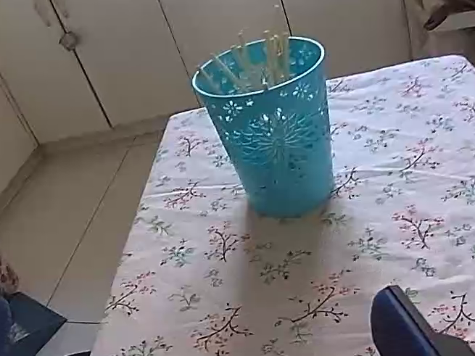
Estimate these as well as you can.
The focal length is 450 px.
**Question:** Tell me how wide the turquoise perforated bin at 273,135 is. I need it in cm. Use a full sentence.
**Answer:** From the image, the width of the turquoise perforated bin at 273,135 is estimated at 11.2 centimeters.

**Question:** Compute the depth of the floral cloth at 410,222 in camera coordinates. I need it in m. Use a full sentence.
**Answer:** From the lens, the floral cloth at 410,222 is about 0.400 meters away.

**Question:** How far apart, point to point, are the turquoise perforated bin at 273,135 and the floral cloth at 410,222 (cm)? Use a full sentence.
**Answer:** The turquoise perforated bin at 273,135 and the floral cloth at 410,222 are 16.2 centimeters apart.

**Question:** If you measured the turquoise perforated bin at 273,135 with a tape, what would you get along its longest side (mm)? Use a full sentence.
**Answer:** At full length, the turquoise perforated bin at 273,135 measures close to 195 millimeters.

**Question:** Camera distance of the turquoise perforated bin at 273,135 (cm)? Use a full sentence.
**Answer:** Relative to the camera, the turquoise perforated bin at 273,135 sits at a depth of 40.6 centimeters.

